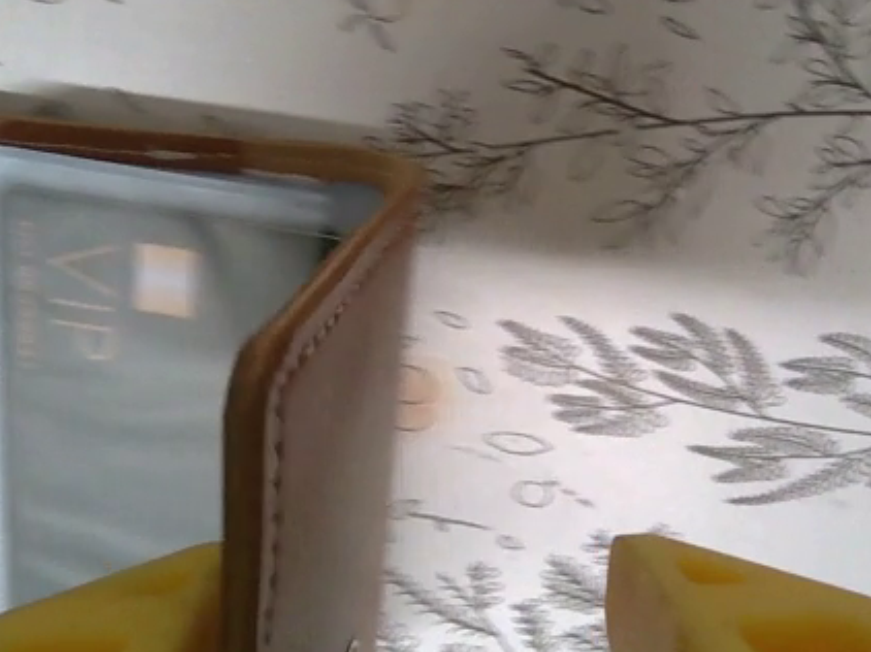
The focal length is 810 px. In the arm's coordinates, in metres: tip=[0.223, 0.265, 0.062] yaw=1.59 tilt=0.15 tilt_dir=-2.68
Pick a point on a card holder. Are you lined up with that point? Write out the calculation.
Card holder: pixel (153, 320)
Going straight down, the gripper lands at: (446, 382)
Gap right in the picture ≈ -0.046 m
Gap up in the picture ≈ 0.017 m
Picture right, in the arm's axes = (cos(yaw), sin(yaw)) = (cos(1.59), sin(1.59)) = (-0.019, 1.000)
Picture up, in the arm's axes = (-sin(yaw), cos(yaw)) = (-1.000, -0.019)
Move = gap right × picture right + gap up × picture up = -0.046 × (-0.019, 1.000) + 0.017 × (-1.000, -0.019) = (-0.016, -0.046) m
New position = tip + move = (0.223, 0.265) + (-0.016, -0.046) = (0.207, 0.219) m
Length of the move = √((-0.016)² + (-0.046)²) = 0.049 m
Lined up (within 0.02 m)? 0.049 ≥ 0.02, so no
